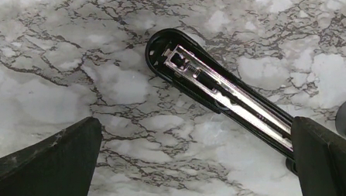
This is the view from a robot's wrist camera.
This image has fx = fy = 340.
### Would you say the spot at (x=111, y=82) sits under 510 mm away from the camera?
Yes.

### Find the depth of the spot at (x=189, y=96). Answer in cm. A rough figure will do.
Approx. 22 cm.

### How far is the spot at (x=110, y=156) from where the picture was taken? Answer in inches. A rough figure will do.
Approx. 8 in.

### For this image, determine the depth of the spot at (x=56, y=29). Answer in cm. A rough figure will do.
Approx. 19 cm.

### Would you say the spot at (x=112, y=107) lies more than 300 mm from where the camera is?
No.

